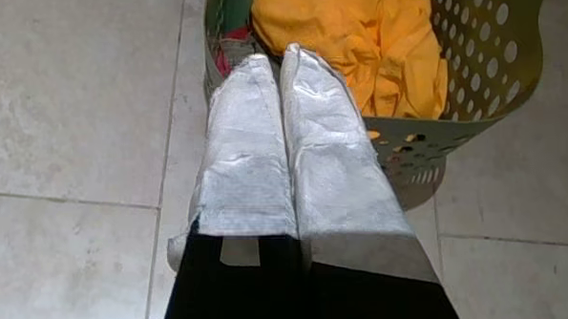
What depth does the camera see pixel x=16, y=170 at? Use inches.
28.1 in

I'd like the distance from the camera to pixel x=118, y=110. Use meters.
0.765 m

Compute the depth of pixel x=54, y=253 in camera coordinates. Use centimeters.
68.8 cm

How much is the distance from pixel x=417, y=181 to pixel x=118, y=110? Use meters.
0.384 m

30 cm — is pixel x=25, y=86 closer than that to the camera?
no

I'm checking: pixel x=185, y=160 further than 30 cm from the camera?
yes

